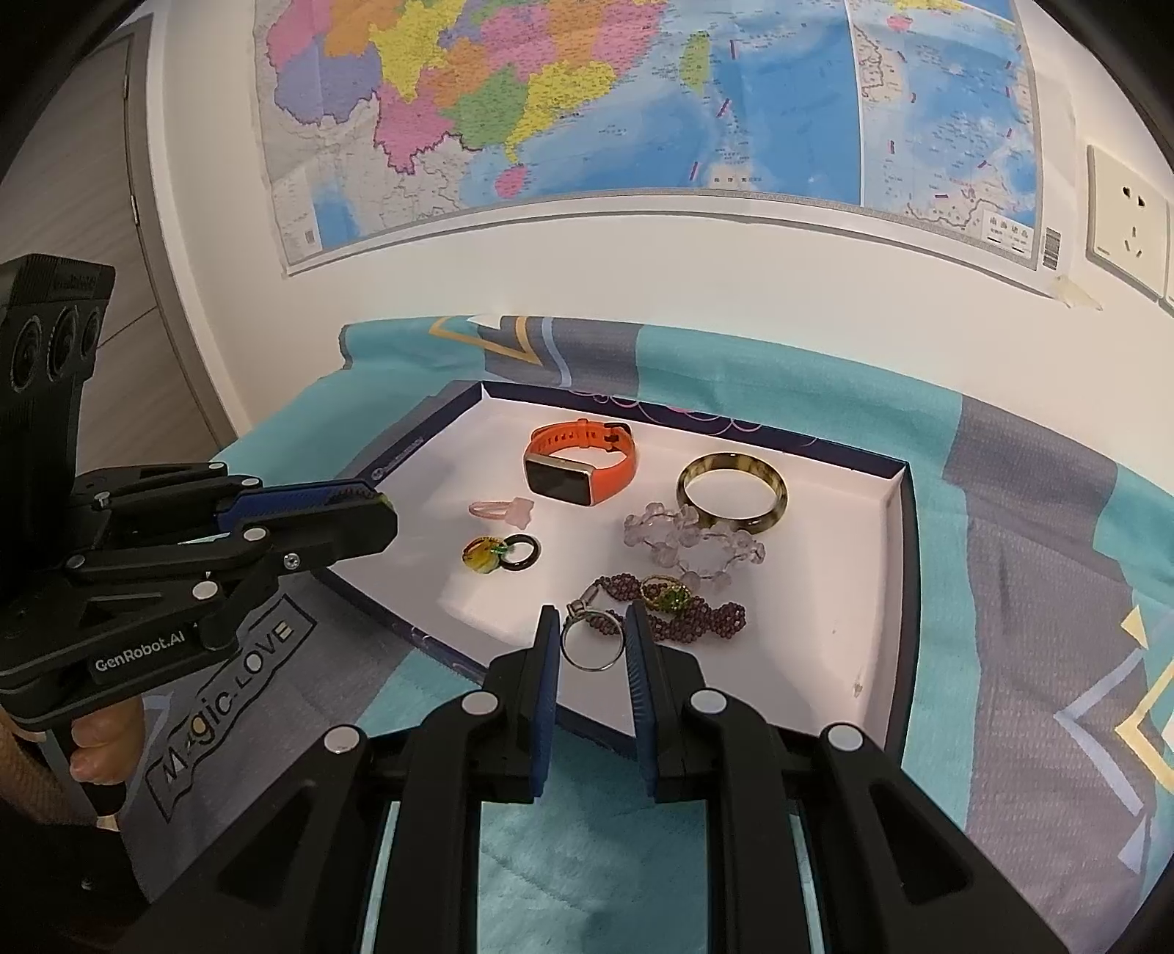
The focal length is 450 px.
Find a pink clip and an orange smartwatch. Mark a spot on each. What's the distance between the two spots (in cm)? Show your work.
Pink clip: at (515, 511), depth ≈ 24.5 cm
Orange smartwatch: at (560, 478), depth ≈ 24.5 cm
Difference in the image plane ≈ 3.1 cm
Depth difference = 24.5 − 24.5 = 0.0 cm
Total distance = √(difference in the image plane² + depth difference²) = √(3.1² + 0.0²) = 3.1 cm
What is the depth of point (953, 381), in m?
0.232
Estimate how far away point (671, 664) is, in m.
0.095
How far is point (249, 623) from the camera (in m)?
0.205
